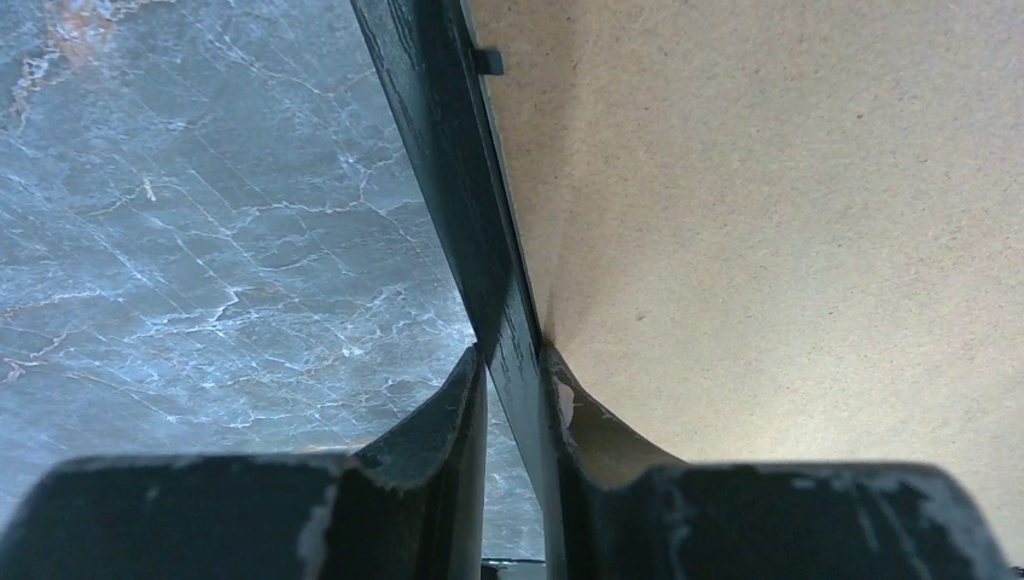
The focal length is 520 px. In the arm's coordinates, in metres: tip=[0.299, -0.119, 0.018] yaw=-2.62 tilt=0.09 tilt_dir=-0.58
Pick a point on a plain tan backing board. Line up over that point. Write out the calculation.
Plain tan backing board: pixel (762, 150)
Spot straight below the gripper: (514, 339)
Offset right in the image ≈ 0.052 m
Offset up in the image ≈ 0.062 m
Image right, in the arm's axes = (cos(yaw), sin(yaw)) = (cos(-2.62), sin(-2.62)) = (-0.867, -0.498)
Image up, in the arm's axes = (-sin(yaw), cos(yaw)) = (0.498, -0.867)
Move = offset right × image right + offset up × image up = 0.052 × (-0.867, -0.498) + 0.062 × (0.498, -0.867) = (-0.014, -0.080) m
Target = tip + move = (0.299, -0.119) + (-0.014, -0.080) = (0.285, -0.199) m
Length of the move = √((-0.014)² + (-0.080)²) = 0.081 m
Lined up before the move (within 0.02 m)? 0.081 ≥ 0.02, so no
